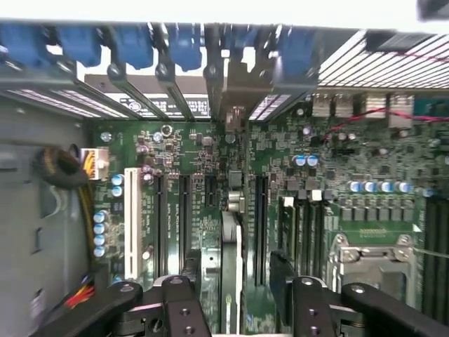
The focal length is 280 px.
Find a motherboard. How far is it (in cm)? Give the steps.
Location: (337, 191)
Edges: (95, 224), (425, 213)
Size in the image = √((425 - 95)² + (224 - 213)²) = 330 px
Real size ≈ 27.2 cm
Depth = focal length × real size / size in the image = 280 × 27.2 / 330 = 23.1 cm
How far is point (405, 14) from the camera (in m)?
0.075
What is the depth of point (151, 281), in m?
0.225
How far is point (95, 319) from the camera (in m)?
0.081
